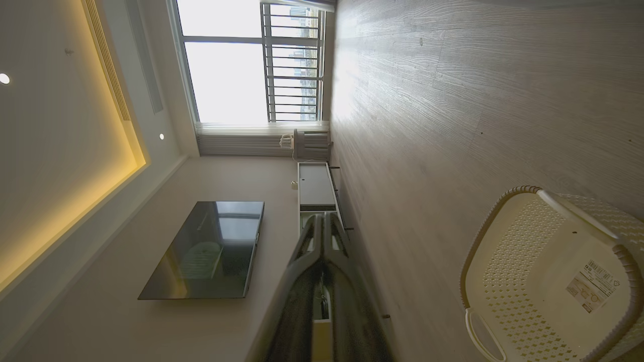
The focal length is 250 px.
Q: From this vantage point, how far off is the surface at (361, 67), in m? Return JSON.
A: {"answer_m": 1.903}
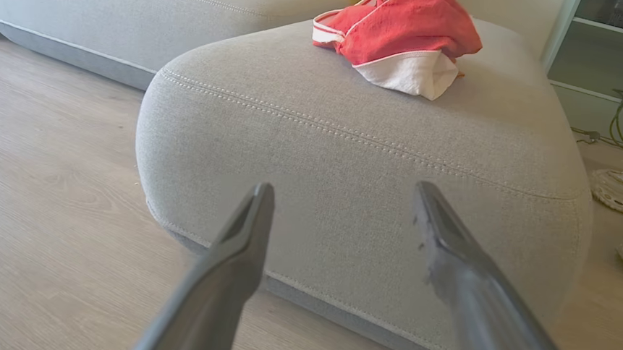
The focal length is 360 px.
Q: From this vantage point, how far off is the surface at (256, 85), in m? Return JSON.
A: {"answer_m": 0.420}
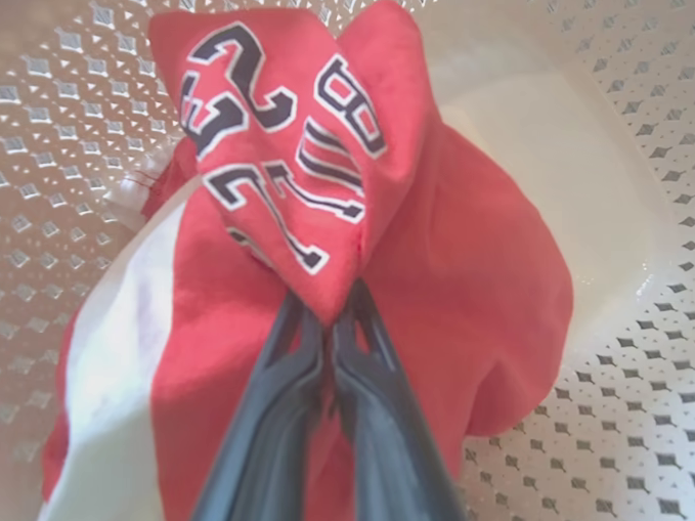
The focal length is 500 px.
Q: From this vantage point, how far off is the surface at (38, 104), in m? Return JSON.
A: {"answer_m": 0.154}
